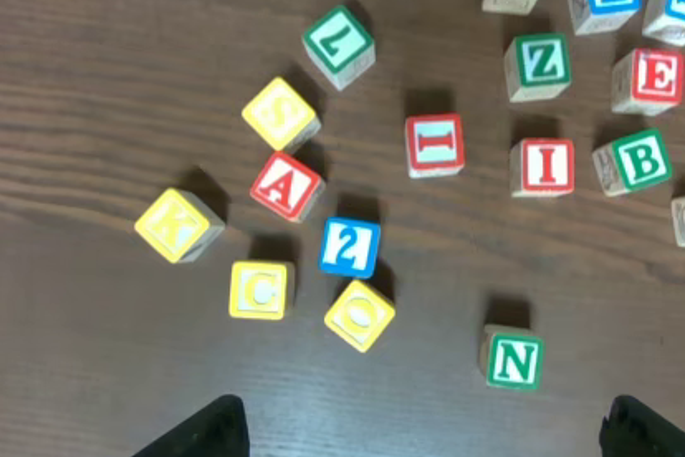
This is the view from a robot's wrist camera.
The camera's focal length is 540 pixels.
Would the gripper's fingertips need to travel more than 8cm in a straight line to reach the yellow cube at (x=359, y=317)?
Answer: Yes.
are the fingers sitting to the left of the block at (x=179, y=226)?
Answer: No.
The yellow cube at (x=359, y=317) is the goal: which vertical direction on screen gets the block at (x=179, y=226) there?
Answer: Down.
